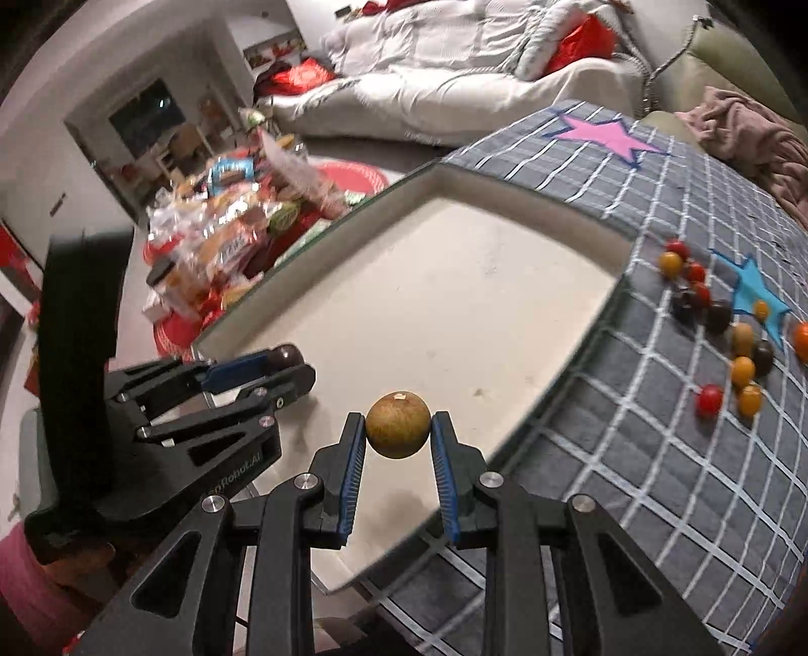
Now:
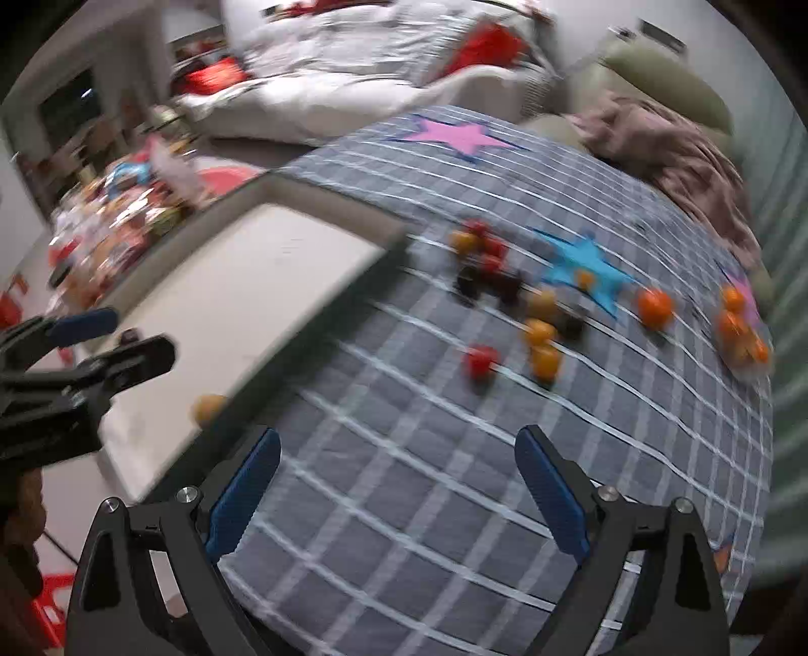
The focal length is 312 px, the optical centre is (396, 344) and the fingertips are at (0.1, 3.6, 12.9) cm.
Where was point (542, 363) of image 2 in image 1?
[746, 402]
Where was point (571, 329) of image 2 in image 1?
[761, 365]
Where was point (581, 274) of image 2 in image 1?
[758, 304]
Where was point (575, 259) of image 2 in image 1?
[748, 285]
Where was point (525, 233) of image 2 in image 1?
[705, 253]
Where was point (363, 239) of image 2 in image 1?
[569, 248]
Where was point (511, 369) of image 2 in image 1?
[725, 408]
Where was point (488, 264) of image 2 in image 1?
[700, 291]
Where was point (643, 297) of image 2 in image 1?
[798, 329]
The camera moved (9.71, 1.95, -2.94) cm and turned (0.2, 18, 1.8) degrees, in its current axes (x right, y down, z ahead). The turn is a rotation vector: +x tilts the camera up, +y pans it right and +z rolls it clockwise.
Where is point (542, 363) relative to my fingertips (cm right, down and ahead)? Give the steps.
Same point in image 1: (746, 402)
Lens distortion: too large to triangulate
Depth ≈ 19.5 cm
Right of the camera ≈ 10.0 cm
Down from the camera ≈ 1.3 cm
Offset = (right, down, depth) − fingertips = (10.0, 1.3, 19.5) − (0.1, 3.6, 12.9) = (9.9, -2.3, 6.6) cm
Between the fingers? no
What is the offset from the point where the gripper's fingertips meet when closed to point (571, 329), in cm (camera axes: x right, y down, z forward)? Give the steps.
Same point in image 1: (761, 365)
Lens distortion: too large to triangulate
Depth ≈ 21.2 cm
Right of the camera ≈ 13.5 cm
Down from the camera ≈ -1.2 cm
Offset = (right, down, depth) − fingertips = (13.5, -1.2, 21.2) − (0.1, 3.6, 12.9) = (13.4, -4.8, 8.3) cm
Between the fingers? no
